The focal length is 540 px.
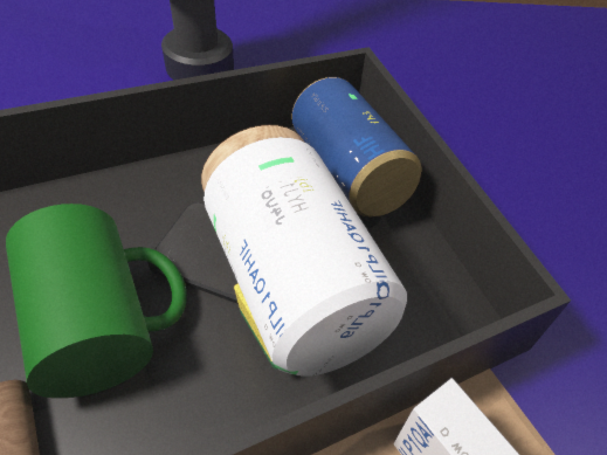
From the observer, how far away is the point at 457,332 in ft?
1.327

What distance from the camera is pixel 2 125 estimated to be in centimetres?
42.8

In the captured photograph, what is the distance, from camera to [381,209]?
437 millimetres

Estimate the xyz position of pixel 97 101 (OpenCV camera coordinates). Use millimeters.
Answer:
(-156, -97, 440)

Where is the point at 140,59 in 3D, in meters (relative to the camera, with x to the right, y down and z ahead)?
(-0.168, -0.177, 0.596)

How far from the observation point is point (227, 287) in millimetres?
414

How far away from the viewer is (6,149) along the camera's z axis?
44.4 centimetres

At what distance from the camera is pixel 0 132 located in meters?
0.432

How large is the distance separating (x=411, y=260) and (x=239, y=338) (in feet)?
0.502

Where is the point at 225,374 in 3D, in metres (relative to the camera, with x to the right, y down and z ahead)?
(-0.052, 0.101, 0.380)

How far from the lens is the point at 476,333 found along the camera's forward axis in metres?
0.324

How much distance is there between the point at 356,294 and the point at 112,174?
0.289 meters

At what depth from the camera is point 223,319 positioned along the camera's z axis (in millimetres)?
406

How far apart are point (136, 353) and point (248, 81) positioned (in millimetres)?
247

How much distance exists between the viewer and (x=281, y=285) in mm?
299

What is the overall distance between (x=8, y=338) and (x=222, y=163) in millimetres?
189
